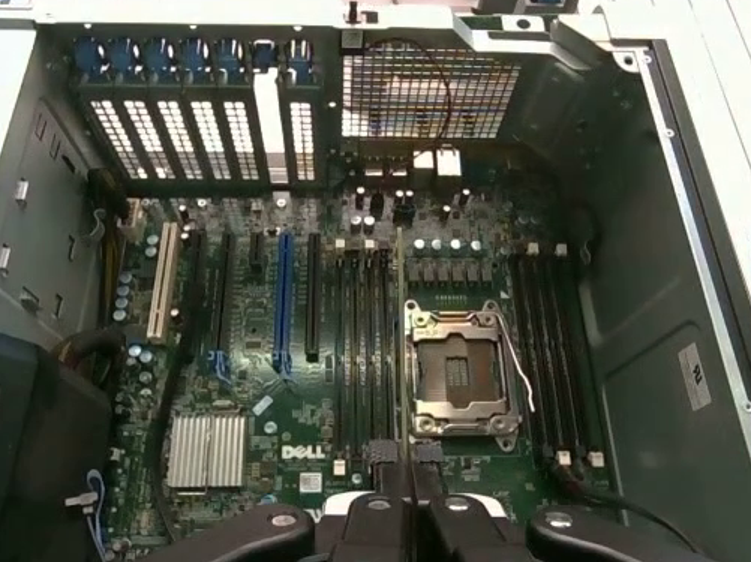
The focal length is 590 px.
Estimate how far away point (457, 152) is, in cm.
43.8
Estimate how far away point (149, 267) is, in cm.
41.3
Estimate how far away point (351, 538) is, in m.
0.093
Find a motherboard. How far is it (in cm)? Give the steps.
Pixel: (366, 316)
Endpoints: (118, 384), (582, 334)
Apparent span = sqrt((582 - 118)^2 + (384 - 334)^2) = 467 px
Actual span: about 31.3 cm
Distance = focal length * actual span / apparent span = 590 * 31.3 / 467 = 39.5 cm
